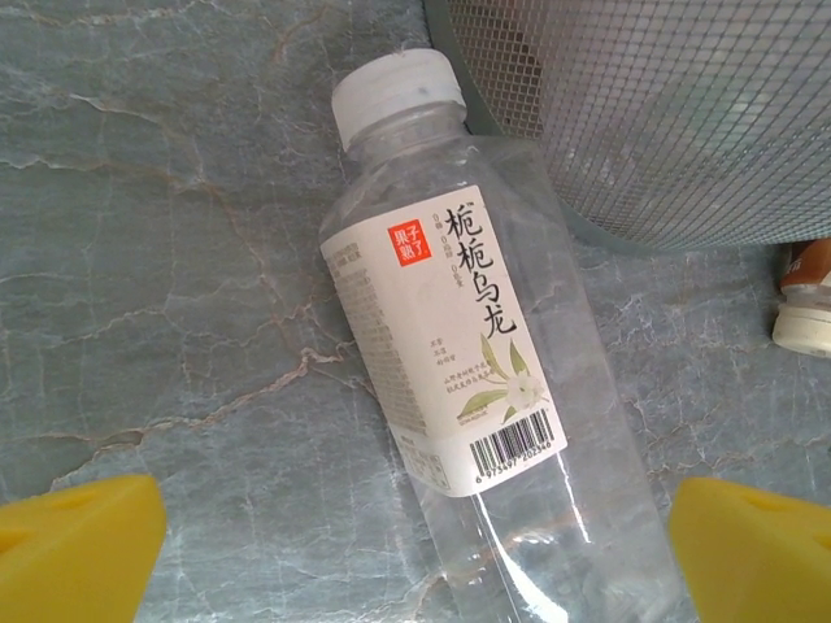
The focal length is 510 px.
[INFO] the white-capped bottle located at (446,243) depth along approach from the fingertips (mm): 64
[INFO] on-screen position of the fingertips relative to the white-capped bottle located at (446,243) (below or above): below
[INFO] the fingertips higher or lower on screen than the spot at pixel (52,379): lower
